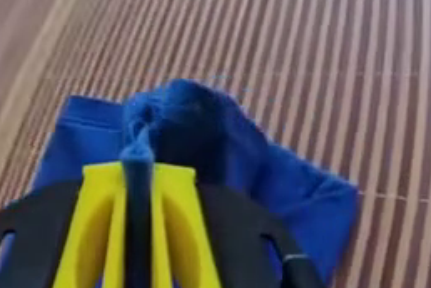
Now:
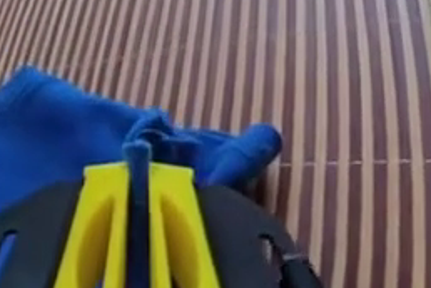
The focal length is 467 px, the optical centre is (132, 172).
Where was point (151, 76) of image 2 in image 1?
[276, 97]
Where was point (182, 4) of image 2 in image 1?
[310, 29]
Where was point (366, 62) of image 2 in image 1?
out of view
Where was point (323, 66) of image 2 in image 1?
out of view
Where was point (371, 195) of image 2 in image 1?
out of view
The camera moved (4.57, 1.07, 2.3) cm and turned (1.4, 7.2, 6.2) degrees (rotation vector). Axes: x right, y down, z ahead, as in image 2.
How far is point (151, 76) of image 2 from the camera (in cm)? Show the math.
In image 1: (276, 97)
Lens distortion: too large to triangulate
Depth by eye ~ 32.9 cm
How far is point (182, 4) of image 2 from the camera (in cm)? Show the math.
In image 1: (310, 29)
Lens distortion: too large to triangulate
Depth by eye ~ 34.0 cm
